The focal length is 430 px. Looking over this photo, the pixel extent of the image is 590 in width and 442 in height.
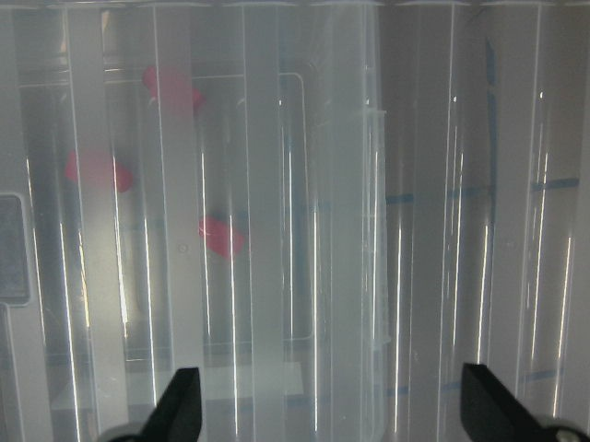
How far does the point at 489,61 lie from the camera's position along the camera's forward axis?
484 mm

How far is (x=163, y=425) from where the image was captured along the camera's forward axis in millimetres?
111

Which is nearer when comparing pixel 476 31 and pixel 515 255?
pixel 476 31

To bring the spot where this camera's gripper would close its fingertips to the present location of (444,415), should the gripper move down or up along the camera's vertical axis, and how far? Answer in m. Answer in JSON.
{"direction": "down", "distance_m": 0.189}

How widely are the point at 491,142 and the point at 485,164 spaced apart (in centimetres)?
2.6

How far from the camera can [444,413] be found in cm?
54.2

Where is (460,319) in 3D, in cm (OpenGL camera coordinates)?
(20.0, -12.0, -52.6)

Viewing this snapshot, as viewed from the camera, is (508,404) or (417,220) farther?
(417,220)

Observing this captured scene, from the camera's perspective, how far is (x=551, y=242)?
1.696 feet

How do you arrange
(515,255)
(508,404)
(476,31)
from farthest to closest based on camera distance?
(515,255) > (476,31) > (508,404)

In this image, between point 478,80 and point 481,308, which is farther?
point 481,308

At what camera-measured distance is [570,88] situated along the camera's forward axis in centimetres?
49.2

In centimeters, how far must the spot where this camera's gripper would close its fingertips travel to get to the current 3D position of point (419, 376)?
42.2

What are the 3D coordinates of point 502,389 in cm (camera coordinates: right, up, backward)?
(5.9, -4.9, -12.3)

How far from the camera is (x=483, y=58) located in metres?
0.483

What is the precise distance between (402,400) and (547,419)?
192mm

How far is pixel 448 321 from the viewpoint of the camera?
1.723ft

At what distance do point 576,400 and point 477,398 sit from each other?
1.782 feet

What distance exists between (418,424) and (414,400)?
0.035 m

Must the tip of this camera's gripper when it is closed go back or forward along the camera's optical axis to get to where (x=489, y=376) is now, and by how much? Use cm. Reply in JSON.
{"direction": "back", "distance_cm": 2.9}

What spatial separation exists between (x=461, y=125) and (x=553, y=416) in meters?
0.393

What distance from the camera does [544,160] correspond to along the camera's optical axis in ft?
1.650

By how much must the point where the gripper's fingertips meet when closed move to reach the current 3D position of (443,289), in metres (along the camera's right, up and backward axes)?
(0.166, -0.025, -0.359)

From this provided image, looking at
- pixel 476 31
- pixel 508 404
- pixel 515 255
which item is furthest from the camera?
pixel 515 255

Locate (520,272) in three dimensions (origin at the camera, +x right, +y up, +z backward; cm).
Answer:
(27.2, -6.2, -52.1)

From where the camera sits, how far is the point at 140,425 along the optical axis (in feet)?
1.259

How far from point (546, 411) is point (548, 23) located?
1.556ft
